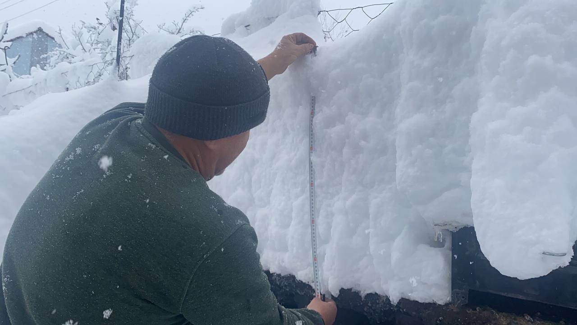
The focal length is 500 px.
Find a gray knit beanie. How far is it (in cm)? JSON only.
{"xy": [208, 90], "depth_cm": 92.9}
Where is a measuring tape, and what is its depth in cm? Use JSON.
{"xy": [312, 197], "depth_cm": 145.2}
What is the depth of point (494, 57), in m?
1.09
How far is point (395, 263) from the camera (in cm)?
126.3
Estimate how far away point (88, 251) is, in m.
0.85
